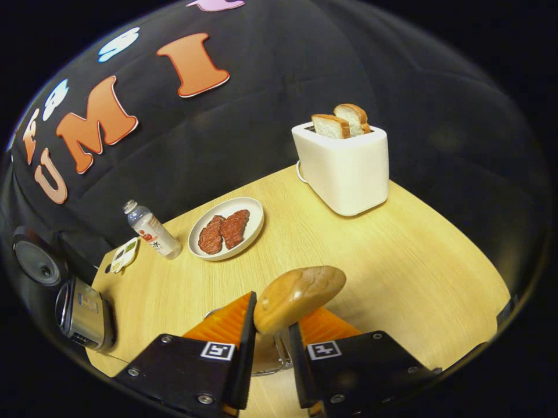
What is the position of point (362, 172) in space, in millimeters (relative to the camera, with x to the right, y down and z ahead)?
(131, -65, 265)

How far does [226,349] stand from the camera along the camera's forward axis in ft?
0.204

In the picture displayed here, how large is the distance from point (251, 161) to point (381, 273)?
53.0cm

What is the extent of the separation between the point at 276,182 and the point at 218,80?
1.344 ft

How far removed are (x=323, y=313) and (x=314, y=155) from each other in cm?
28.3

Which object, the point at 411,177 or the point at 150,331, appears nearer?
the point at 150,331

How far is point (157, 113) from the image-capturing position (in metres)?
0.410

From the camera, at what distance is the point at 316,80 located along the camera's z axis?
46.6cm

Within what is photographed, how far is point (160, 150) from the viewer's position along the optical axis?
1.600 feet

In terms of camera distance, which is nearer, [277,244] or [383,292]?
[383,292]

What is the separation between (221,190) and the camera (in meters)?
0.636

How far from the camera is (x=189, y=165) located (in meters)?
0.548

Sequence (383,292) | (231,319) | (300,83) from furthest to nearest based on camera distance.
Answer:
(300,83), (383,292), (231,319)

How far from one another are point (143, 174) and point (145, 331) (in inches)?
21.79

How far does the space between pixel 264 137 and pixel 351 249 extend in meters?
0.468

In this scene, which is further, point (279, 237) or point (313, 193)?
point (313, 193)

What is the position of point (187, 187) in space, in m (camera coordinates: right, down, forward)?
(-0.320, -0.086, 0.594)

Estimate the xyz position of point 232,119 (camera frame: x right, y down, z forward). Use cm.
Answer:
(-13.9, -31.2, 49.9)

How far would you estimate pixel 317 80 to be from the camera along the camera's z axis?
467 mm

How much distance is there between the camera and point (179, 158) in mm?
526

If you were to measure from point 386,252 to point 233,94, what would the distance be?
590 mm

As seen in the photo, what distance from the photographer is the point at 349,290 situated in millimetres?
226

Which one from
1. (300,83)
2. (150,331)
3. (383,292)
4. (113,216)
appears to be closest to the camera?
(383,292)
